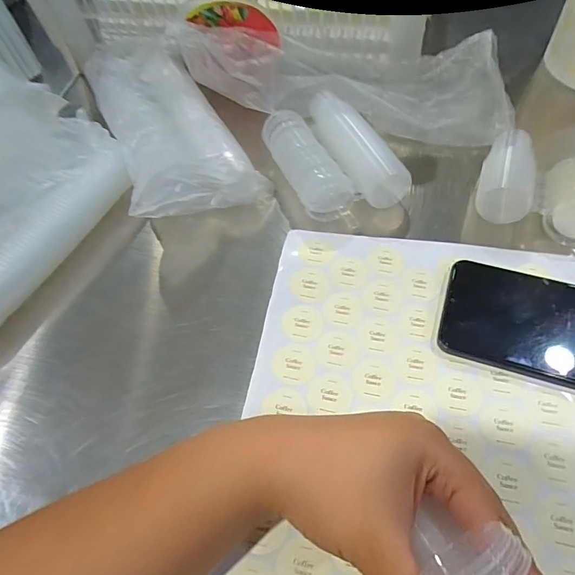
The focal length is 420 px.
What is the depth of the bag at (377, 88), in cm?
40.0
